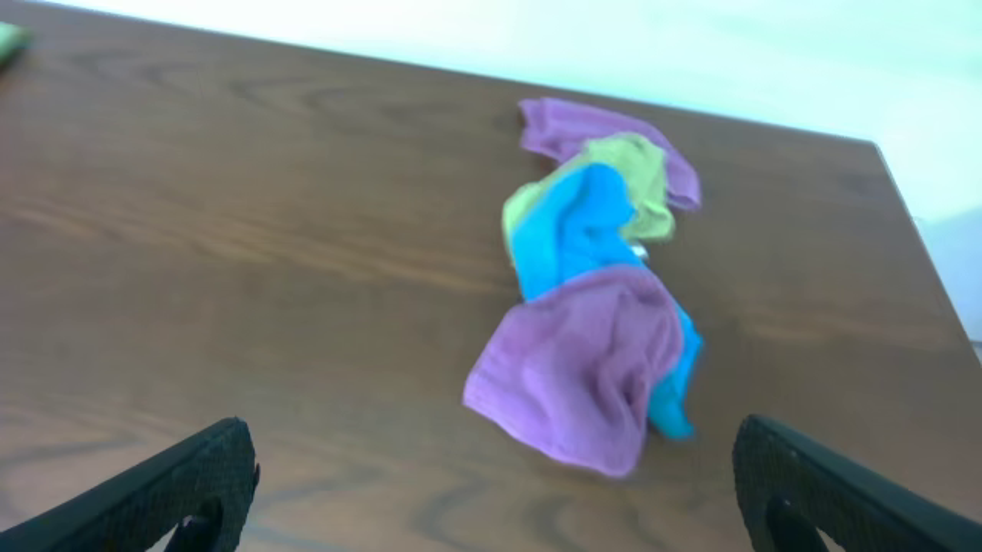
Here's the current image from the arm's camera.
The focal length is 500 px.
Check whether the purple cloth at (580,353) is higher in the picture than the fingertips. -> Yes.
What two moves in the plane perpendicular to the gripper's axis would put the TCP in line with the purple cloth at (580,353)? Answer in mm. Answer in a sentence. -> To line the gripper up with the purple cloth at (580,353) in its own frame, it should move 78mm to the right and 166mm down.
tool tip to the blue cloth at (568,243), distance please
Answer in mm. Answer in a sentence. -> Distance from the claw tips to the blue cloth at (568,243) is estimated at 410mm.
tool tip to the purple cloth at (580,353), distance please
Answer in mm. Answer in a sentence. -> Distance from the claw tips to the purple cloth at (580,353) is estimated at 340mm.
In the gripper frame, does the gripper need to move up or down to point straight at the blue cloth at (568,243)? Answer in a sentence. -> In the gripper's frame, the vertical direction toward the blue cloth at (568,243) is down.
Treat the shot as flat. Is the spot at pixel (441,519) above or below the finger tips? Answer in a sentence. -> In the shot, the spot at pixel (441,519) is below the finger tips.
